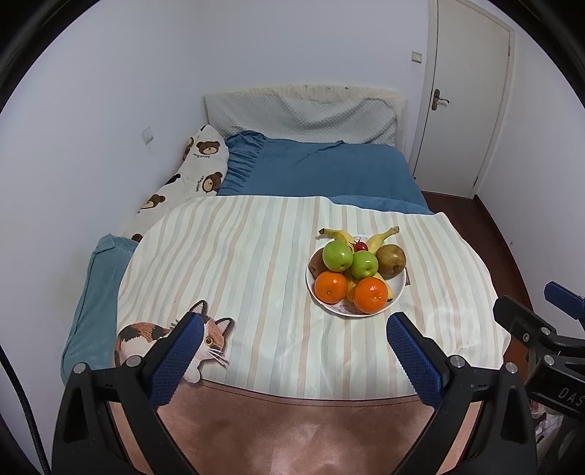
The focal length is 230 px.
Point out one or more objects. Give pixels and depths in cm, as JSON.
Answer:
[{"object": "striped cloth", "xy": [256, 263], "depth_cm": 45.4}, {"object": "grey headboard cushion", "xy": [304, 117], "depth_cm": 141.2}, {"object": "blue blanket", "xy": [314, 172], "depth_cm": 124.1}, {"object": "bear-print pillow", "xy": [197, 164], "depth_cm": 119.6}, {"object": "brown pear", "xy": [390, 259], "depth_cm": 39.7}, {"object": "white plate", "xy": [399, 289], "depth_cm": 39.4}]

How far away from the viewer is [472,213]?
65.08 inches

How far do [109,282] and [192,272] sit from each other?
0.548 meters

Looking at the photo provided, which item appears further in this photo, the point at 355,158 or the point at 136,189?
the point at 355,158

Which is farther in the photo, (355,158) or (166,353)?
(355,158)

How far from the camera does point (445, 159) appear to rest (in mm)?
1548

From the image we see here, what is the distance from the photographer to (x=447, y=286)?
373 mm

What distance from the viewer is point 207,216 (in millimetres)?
538

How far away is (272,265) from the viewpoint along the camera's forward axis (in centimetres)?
45.4

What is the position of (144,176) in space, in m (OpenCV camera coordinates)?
(-0.789, -0.383, 0.968)

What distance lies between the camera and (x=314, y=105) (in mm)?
1346

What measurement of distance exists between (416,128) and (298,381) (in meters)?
1.861

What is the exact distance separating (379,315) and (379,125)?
1.483m

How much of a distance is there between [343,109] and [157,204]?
1329mm

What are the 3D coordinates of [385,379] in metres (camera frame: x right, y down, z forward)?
(0.152, 0.214, 0.300)

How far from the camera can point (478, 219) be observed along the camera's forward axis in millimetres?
1603

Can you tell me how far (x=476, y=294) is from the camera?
34.0cm

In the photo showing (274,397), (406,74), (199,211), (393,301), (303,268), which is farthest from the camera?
(406,74)
